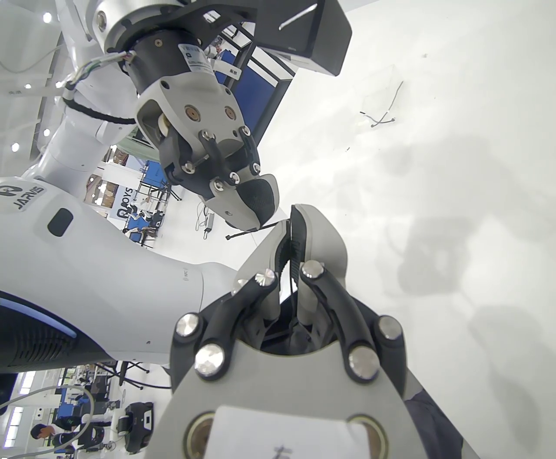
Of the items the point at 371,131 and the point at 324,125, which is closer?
the point at 371,131

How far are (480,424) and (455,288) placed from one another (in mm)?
135

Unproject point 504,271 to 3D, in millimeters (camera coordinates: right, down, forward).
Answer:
(232, 54, 208)

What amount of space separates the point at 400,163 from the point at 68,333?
55.6 cm

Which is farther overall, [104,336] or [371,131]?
[371,131]

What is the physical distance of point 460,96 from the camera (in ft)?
0.959

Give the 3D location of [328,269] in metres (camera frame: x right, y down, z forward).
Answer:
(0.021, 0.023, 0.097)

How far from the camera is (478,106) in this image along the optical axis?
0.271m

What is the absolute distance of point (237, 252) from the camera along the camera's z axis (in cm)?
193.2

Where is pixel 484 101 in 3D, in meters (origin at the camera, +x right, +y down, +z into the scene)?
(0.272, -0.162, 0.267)

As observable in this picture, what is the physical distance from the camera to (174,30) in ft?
0.476

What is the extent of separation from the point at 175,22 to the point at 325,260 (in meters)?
0.193

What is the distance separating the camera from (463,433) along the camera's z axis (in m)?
0.189

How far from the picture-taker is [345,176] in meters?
0.419

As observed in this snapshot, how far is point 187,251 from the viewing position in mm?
3060

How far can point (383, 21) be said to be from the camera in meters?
0.462

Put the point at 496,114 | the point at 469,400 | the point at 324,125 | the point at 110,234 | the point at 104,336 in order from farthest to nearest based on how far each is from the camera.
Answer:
1. the point at 324,125
2. the point at 110,234
3. the point at 104,336
4. the point at 496,114
5. the point at 469,400

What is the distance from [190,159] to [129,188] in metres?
5.130

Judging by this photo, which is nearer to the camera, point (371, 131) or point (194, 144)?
point (194, 144)

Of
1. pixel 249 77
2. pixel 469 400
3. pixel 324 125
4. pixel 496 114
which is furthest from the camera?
pixel 249 77

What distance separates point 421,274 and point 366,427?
27.5 cm

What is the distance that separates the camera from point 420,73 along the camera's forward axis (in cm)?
35.3
